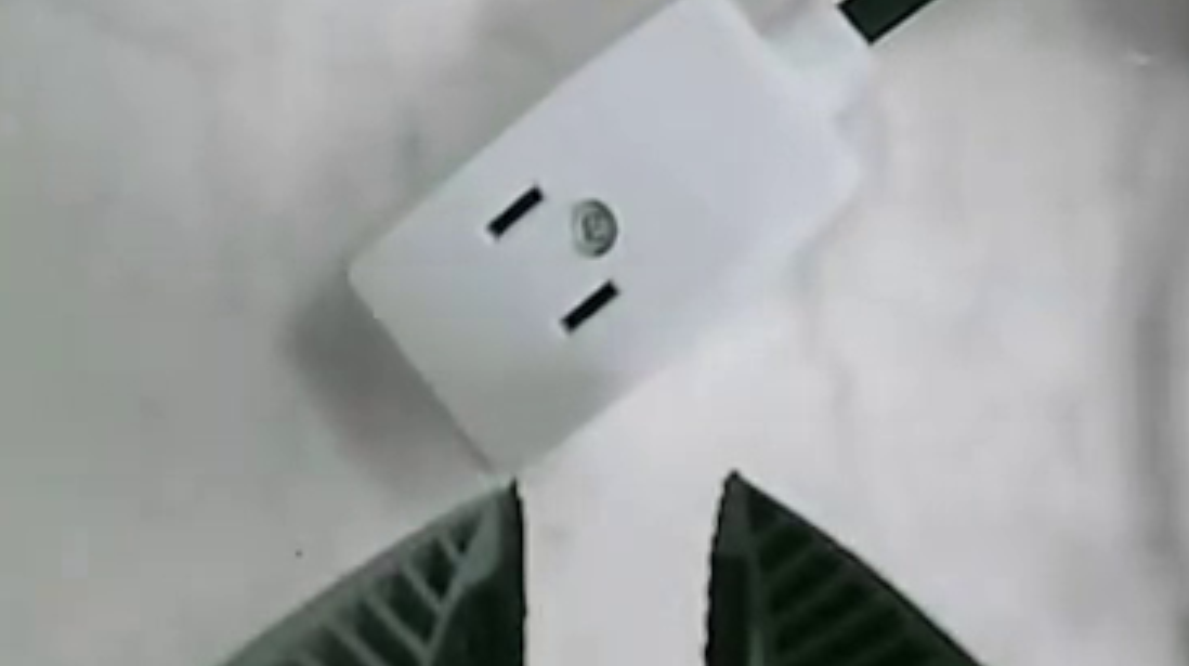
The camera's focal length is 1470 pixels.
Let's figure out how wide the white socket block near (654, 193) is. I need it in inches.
Best guess: 0.9 inches.
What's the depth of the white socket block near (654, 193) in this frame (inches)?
Close to 5.1 inches.
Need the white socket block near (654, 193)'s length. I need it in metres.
About 0.047 metres.
